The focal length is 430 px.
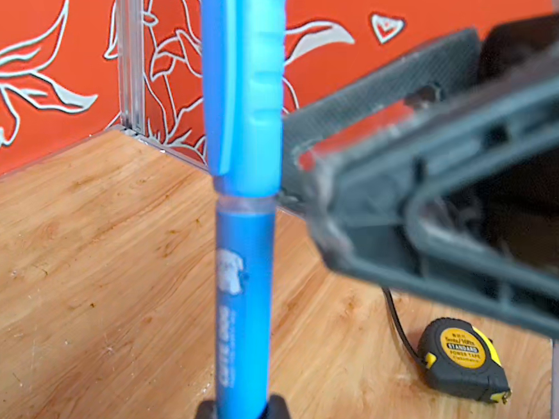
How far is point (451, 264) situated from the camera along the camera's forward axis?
0.073 metres

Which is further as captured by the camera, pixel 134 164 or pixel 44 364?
pixel 134 164

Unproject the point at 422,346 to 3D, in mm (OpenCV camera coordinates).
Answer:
(139, 126, 461)

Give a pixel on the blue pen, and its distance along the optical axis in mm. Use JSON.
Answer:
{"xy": [244, 284], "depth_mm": 82}

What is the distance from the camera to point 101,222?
0.558m

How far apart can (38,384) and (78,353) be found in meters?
0.042

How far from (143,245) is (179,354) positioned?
161 millimetres

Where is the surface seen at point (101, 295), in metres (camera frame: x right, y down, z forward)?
(-0.198, 0.088, 0.467)

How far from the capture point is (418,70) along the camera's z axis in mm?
130

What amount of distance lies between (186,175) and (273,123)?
2.052 feet

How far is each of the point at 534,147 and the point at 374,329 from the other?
0.453m

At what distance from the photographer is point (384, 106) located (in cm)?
13.0

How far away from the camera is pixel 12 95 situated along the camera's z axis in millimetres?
599

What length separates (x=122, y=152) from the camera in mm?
704

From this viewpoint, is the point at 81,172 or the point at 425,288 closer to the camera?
the point at 425,288

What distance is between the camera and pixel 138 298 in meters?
0.474

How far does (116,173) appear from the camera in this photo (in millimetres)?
652

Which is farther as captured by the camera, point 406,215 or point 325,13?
point 325,13
